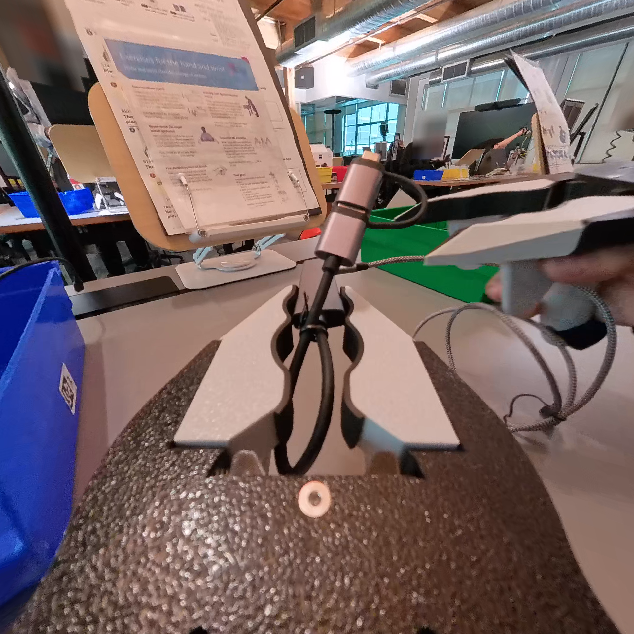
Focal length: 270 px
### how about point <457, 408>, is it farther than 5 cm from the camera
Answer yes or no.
Yes.

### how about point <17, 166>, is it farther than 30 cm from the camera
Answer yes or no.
Yes.

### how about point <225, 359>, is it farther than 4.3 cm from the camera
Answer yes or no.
Yes.

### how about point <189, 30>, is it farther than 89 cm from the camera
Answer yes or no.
No.

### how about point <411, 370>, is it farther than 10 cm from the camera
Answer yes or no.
No.

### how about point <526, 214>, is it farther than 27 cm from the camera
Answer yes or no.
No.

